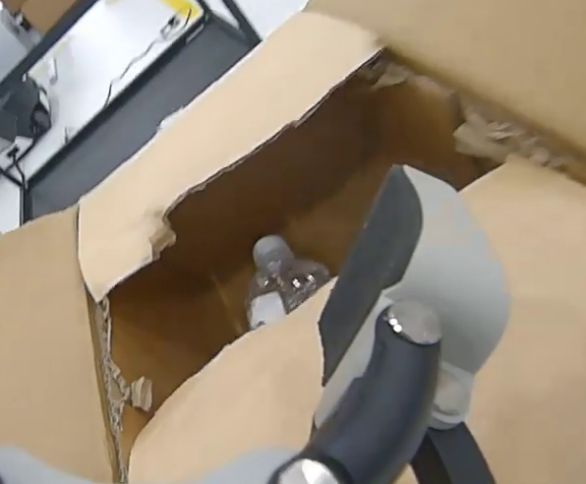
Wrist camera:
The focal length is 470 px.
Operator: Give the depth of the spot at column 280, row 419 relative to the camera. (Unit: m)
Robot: 0.202 metres.
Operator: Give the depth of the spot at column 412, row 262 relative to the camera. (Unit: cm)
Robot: 8.1 centimetres.
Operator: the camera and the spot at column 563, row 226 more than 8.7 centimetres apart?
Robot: Yep.
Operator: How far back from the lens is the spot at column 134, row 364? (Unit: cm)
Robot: 29.0 centimetres.
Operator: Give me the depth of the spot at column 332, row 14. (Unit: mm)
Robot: 304 millimetres.
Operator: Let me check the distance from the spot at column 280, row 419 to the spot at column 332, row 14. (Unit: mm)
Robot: 235 millimetres.
